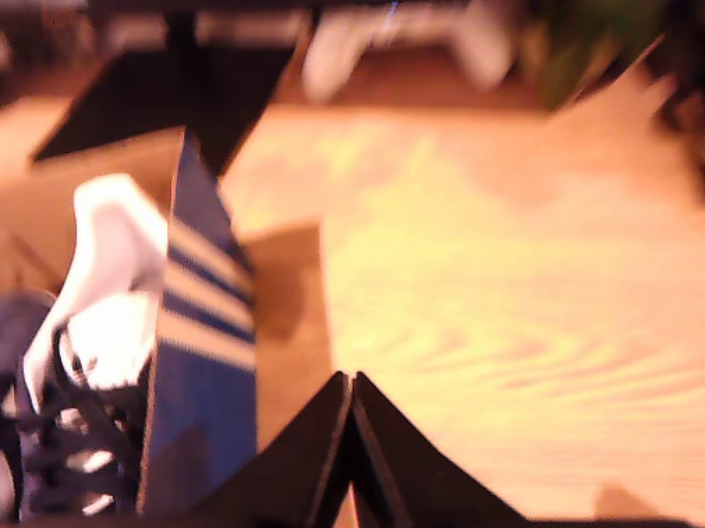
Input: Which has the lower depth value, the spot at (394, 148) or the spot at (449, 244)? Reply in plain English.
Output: It looks like the spot at (449, 244) is nearer.
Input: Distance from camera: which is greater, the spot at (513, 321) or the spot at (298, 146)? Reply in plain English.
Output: The spot at (298, 146), I'd say.
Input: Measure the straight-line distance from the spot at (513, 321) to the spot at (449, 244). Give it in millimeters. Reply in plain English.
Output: Roughly 66 millimetres.
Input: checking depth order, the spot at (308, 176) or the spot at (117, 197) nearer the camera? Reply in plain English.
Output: The spot at (117, 197) is closer to the camera.
